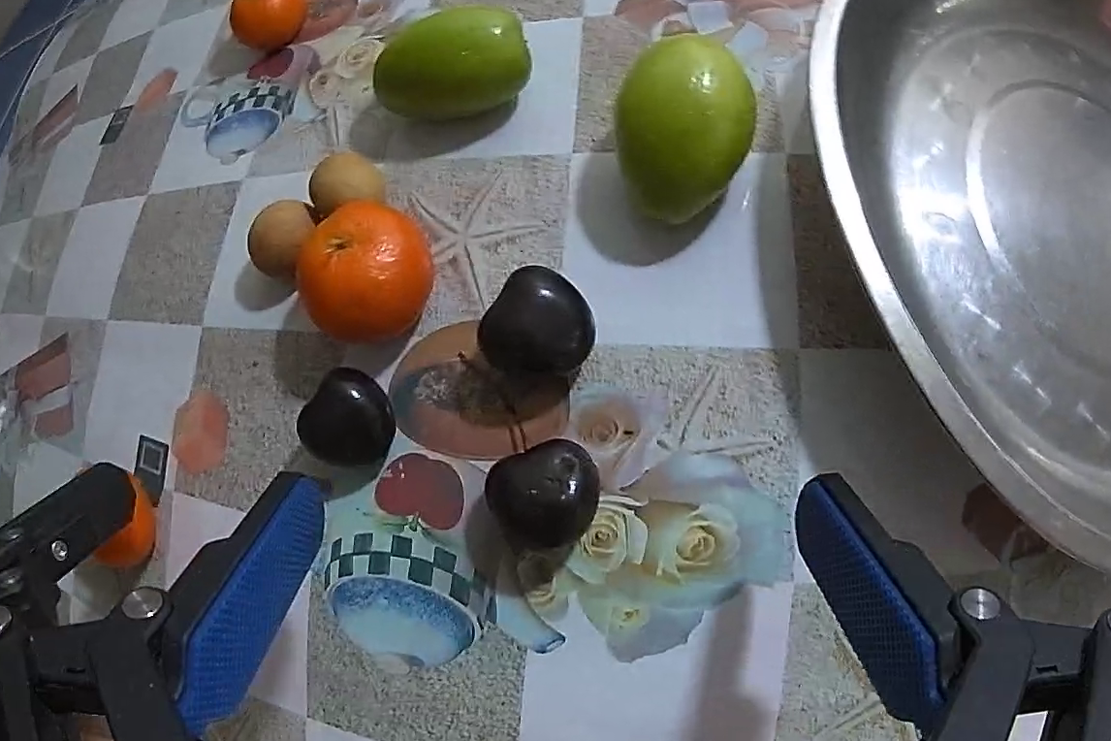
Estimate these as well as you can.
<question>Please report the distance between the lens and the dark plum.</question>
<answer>Around 0.132 m.</answer>
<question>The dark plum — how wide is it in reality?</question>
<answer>Around 0.026 m.</answer>
